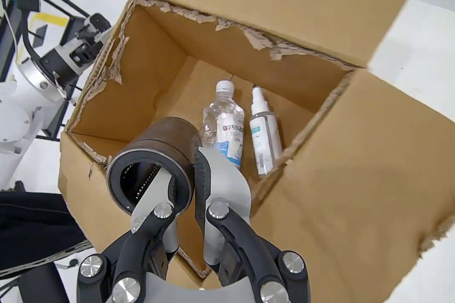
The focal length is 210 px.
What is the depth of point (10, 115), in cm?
30.2
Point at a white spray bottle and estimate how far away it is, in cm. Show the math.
Location: (262, 138)
Edges: (251, 132), (277, 128)
Apparent span = √((277 − 251)² + (132 − 128)²) = 26 px
True span ≈ 3.9 cm
Depth = focal length × true span / apparent span = 210 × 3.9 / 26 = 31.5 cm
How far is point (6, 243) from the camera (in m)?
0.666
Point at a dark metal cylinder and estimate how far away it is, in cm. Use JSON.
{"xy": [159, 149], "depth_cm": 11.5}
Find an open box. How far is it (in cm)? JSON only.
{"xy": [371, 176], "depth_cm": 14.4}
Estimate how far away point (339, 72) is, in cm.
16.5
